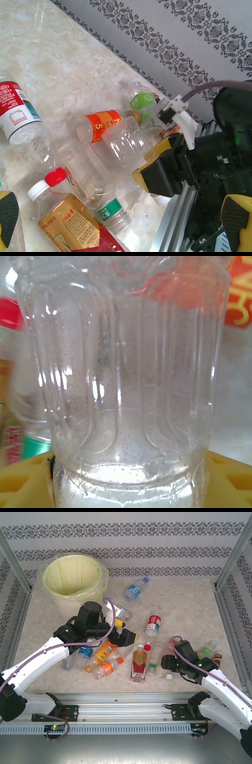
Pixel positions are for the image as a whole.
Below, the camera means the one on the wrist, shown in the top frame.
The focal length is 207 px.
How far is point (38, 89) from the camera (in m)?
0.446
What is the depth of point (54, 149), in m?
0.357
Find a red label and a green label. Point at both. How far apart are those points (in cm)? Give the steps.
Red label: pixel (106, 242), depth ~ 28.1 cm
Green label: pixel (108, 207), depth ~ 32.9 cm
Difference in the image plane ~ 3.0 cm
Depth difference = 32.9 - 28.1 = 4.8 cm
Distance = sqrt(difference in the image plane**2 + depth difference**2) = sqrt(3.0**2 + 4.8**2) = 5.7 cm
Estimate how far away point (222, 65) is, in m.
0.586
